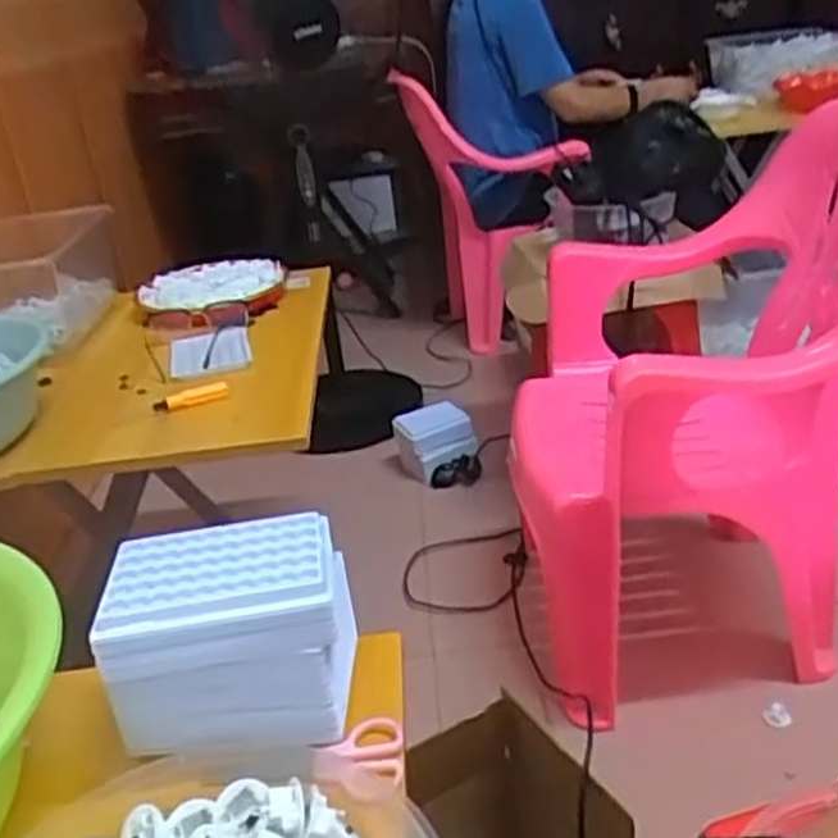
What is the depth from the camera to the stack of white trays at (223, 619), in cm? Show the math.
Edge pixels: (88, 633), (357, 633)
Physical size across the view ≈ 15.9 cm
Size in pixels = 357 - 88 = 269 px
Focal length ≈ 910 px
Distance = focal length × physical size / size in pixels = 910 × 15.9 / 269 = 53.8 cm
